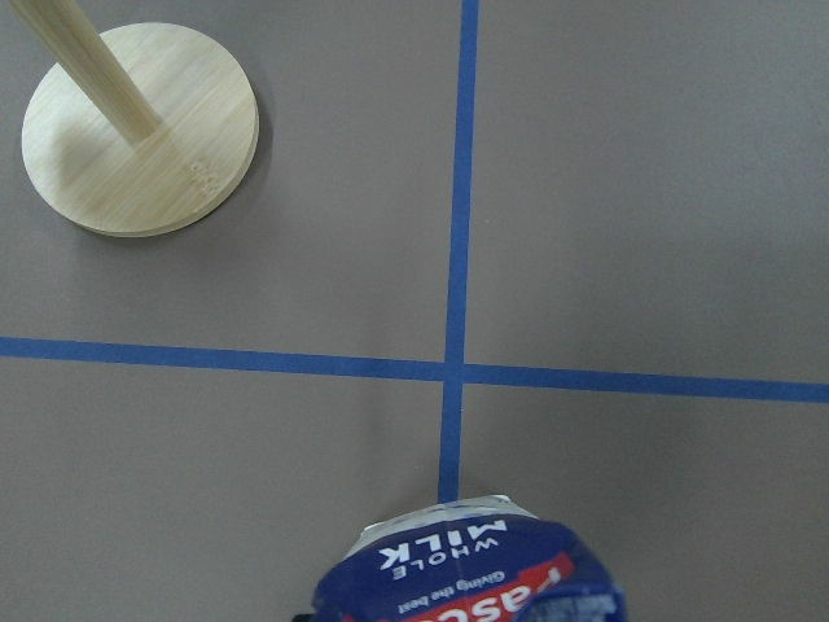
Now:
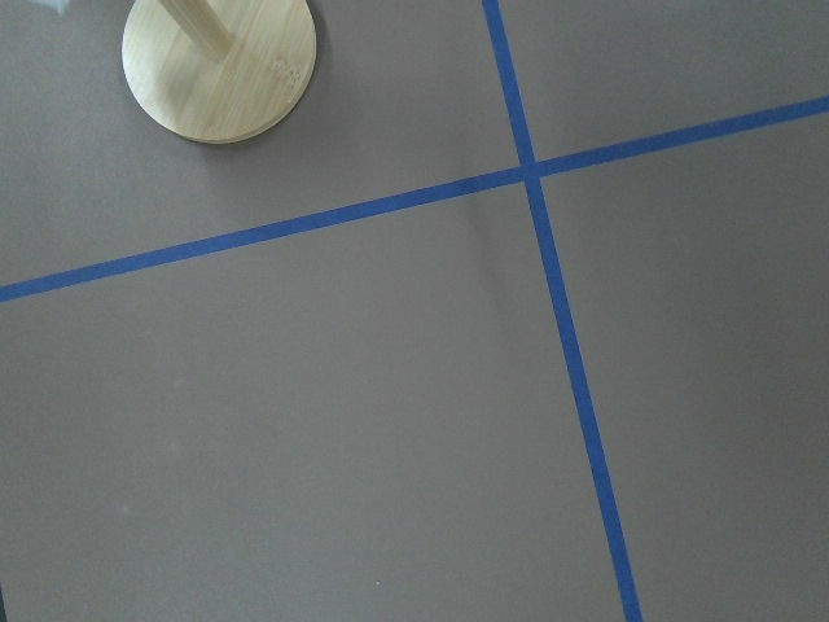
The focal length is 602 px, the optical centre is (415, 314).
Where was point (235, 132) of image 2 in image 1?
[119, 227]
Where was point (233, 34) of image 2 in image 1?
[161, 119]
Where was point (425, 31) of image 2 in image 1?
[380, 180]
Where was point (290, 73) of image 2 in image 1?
[209, 180]
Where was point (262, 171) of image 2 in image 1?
[139, 279]
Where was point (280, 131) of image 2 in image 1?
[177, 240]
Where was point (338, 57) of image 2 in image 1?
[274, 179]
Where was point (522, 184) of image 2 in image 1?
[440, 385]
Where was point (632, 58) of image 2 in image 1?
[603, 278]
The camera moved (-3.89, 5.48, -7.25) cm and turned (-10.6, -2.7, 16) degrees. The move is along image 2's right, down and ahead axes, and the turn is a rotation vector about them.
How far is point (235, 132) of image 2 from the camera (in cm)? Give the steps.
In image 1: (119, 227)
Lens distortion: small
Without the rotation = (119, 227) rotated by (10.6, 2.7, -16) degrees = (117, 198)
Disparity in x = 117 - 235 = -118 px
Pixels from centre = 117 - 415 = -298 px
Depth = (focal length * move right - pixels from centre * move ahead) / disparity = (602 * (-3.89) - (-298) * (-7.25)) / (-118) = (-2341.78 - 2160.5) / (-118) = -4502.28 / (-118) = 38.2 cm
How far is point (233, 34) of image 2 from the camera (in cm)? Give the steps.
In image 1: (161, 119)
Lens distortion: small
Without the rotation = (161, 119) rotated by (10.6, 2.7, -16) degrees = (116, 74)
Disparity in x = 116 - 233 = -117 px
Pixels from centre = 116 - 415 = -299 px
Depth = (focal length * move right - pixels from centre * move ahead) / disparity = (602 * (-3.89) - (-299) * (-7.25)) / (-117) = (-2341.78 - 2167.75) / (-117) = -4509.53 / (-117) = 38.5 cm
